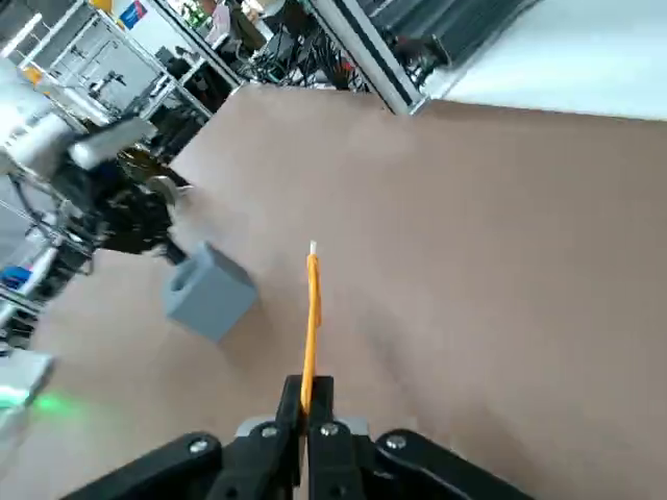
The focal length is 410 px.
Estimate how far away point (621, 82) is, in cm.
34.3
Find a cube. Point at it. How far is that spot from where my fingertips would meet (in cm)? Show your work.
Where the fingertips would meet: pixel (312, 392), depth ≈ 15.6 cm
Cube: pixel (212, 292), depth ≈ 49.8 cm
Ahead = object depth - fingertip depth = 49.8 - 15.6 = 34.2 cm
Right of the fingertips ≈ -14.3 cm
Down from the fingertips ≈ -0.4 cm
Total distance = √(ahead² + right² + down²) = √(34.2² + (-14.3)² + (-0.4)²) = 37.1 cm
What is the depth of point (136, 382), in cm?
63.6
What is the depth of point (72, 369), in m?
0.891
